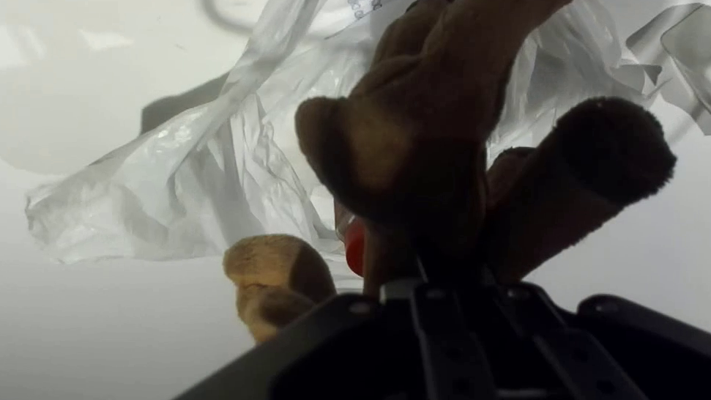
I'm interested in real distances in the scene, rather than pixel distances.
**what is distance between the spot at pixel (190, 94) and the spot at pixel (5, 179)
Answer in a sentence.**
The distance is about 17 centimeters.

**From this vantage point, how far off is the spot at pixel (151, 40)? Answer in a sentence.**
The depth is 35 centimeters.

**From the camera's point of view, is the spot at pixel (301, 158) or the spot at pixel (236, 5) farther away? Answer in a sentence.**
The spot at pixel (301, 158) lies farther out.

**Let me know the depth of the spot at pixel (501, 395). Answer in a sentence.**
I'd say 10 centimeters.

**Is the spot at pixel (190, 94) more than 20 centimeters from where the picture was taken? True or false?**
true

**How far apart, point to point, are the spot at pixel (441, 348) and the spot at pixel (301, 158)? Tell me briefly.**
Close to 32 centimeters.

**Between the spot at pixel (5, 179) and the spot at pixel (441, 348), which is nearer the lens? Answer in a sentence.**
It's the spot at pixel (441, 348).

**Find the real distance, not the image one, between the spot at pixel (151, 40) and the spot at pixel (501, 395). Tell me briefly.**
Roughly 33 centimeters.

